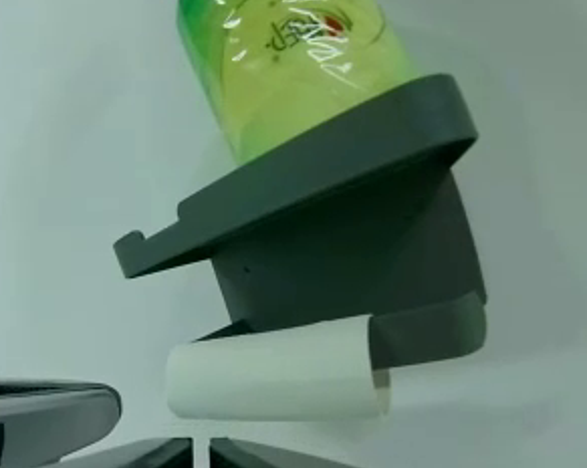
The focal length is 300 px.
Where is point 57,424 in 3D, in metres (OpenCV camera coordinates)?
(-0.091, 0.077, 0.081)

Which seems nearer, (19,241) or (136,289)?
(136,289)

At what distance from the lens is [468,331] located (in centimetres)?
11.0

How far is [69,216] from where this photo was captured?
29.5cm

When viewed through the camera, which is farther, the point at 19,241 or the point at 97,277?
the point at 19,241

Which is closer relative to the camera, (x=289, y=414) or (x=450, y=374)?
(x=289, y=414)

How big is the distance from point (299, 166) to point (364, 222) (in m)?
0.098

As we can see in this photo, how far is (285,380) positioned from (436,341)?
59 millimetres

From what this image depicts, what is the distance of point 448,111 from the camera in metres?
0.094

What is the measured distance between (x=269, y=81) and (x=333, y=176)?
4.4cm

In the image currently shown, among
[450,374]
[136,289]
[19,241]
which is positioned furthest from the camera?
[19,241]

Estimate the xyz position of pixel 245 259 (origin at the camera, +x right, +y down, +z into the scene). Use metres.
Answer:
(-0.035, 0.018, 0.223)

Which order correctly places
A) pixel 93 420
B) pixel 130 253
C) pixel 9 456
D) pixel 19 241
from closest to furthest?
pixel 9 456, pixel 93 420, pixel 130 253, pixel 19 241

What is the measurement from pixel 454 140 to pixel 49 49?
453 mm

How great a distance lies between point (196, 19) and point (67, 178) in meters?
0.275

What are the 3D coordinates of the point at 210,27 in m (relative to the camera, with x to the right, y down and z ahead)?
(-0.030, -0.092, 0.120)

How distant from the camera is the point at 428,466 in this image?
18.5 cm

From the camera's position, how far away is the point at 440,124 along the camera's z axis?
0.094 meters

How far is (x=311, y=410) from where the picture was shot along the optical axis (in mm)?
109

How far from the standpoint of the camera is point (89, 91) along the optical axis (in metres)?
0.266

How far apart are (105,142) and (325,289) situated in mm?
253

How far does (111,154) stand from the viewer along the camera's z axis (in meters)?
0.263

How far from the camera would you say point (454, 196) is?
17.8cm
